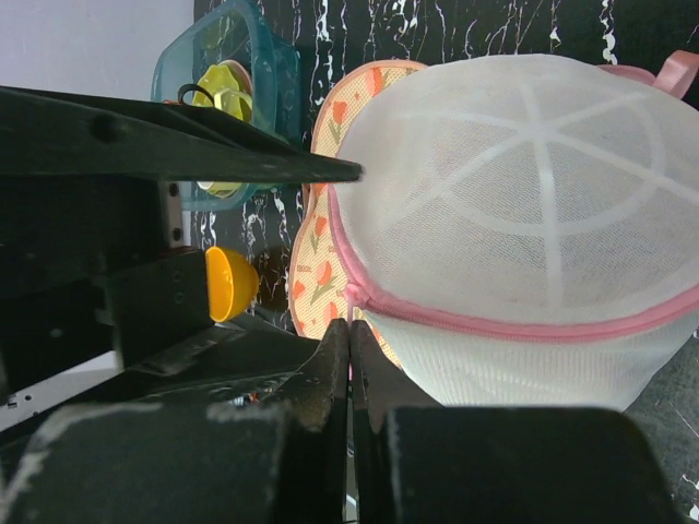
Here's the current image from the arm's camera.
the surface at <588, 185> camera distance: 143 millimeters
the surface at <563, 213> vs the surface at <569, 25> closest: the surface at <563, 213>
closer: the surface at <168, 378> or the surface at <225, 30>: the surface at <168, 378>
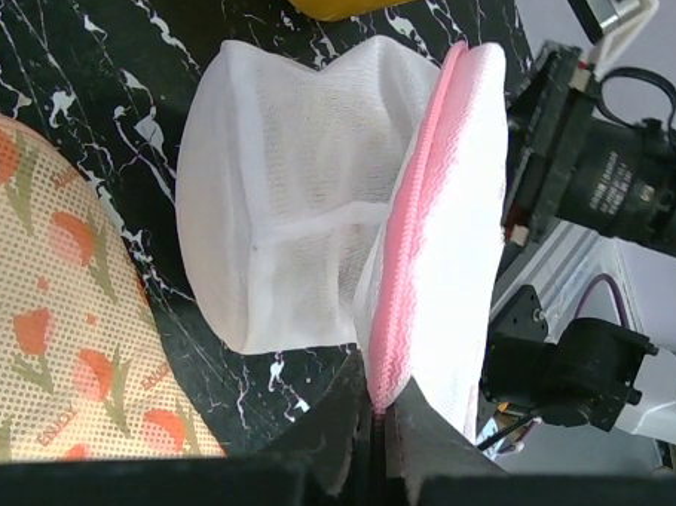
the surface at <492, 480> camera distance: 32 millimeters
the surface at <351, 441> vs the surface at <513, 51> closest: the surface at <351, 441>
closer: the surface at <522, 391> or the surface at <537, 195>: the surface at <537, 195>
